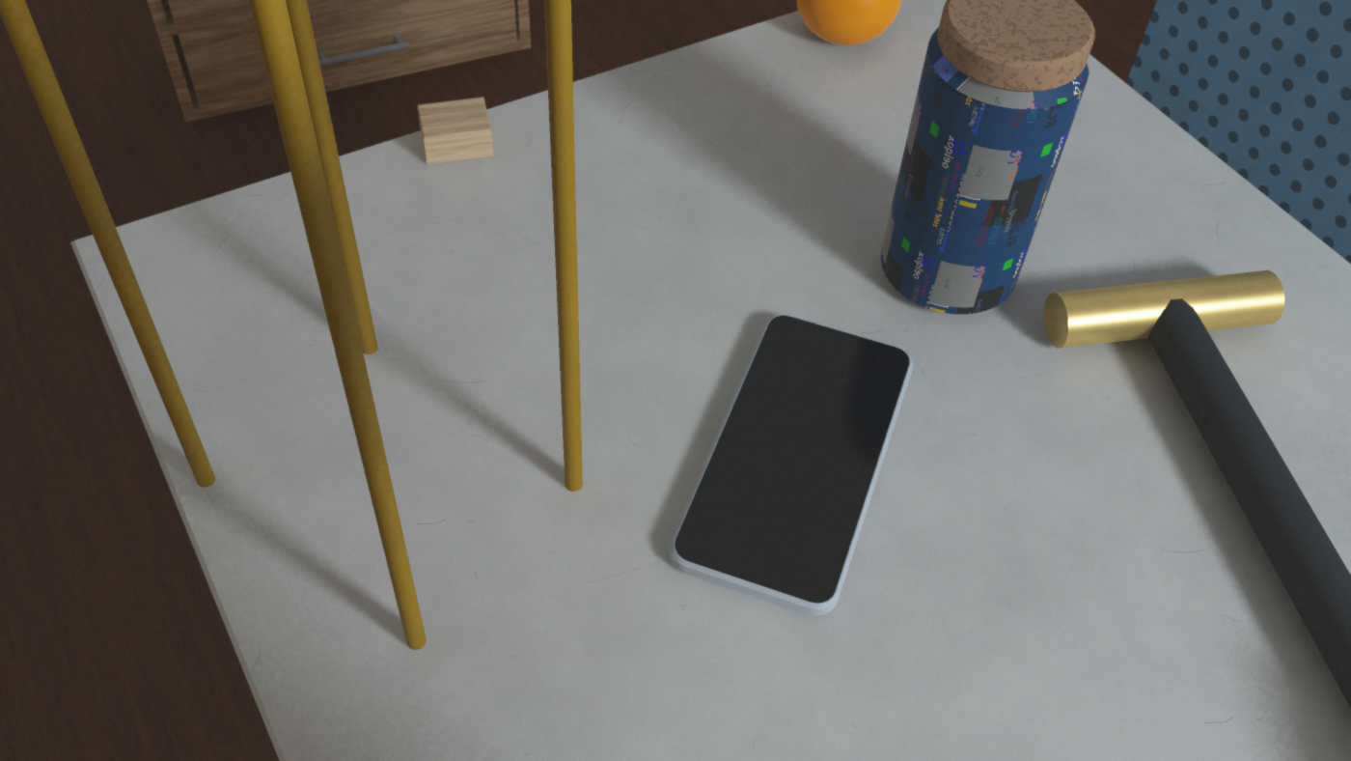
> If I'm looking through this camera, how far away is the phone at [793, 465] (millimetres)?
560 millimeters
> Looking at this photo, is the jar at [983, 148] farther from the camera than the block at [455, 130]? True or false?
False
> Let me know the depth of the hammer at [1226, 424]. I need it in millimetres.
565 millimeters
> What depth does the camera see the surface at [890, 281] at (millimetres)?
636 millimeters
